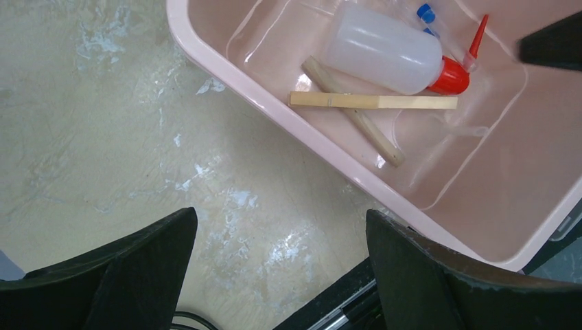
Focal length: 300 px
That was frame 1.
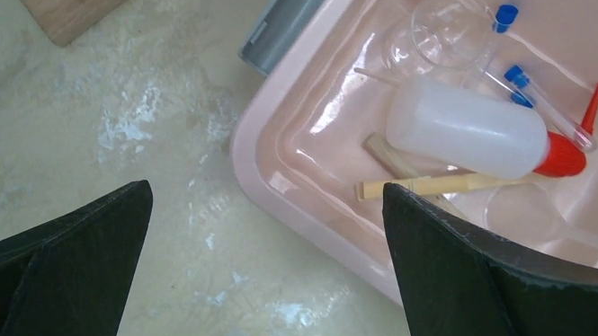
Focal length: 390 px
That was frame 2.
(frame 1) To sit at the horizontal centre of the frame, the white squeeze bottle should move left.
